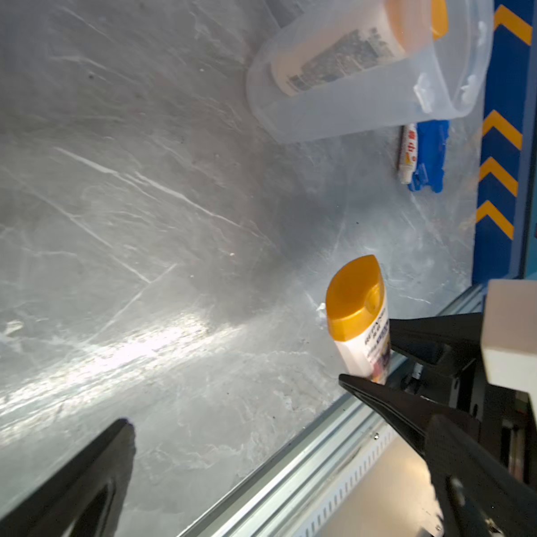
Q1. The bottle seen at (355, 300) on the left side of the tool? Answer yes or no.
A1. No

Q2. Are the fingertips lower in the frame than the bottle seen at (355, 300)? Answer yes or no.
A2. Yes

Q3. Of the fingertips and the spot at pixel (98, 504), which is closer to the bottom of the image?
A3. The spot at pixel (98, 504)

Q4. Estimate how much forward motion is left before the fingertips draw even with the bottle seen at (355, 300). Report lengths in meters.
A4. Approximately 0.064m

